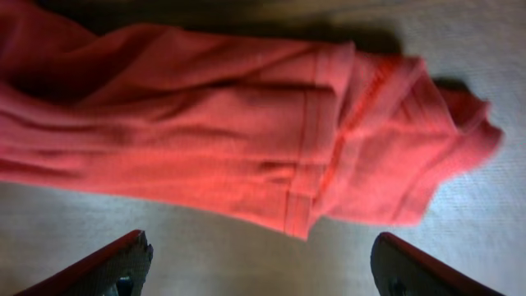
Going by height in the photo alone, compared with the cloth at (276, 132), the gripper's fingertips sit lower.
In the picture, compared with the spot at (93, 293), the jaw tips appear higher.
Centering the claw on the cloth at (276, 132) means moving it 0.007 meters right and 0.025 meters up.
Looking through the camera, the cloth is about 0.125 meters away.
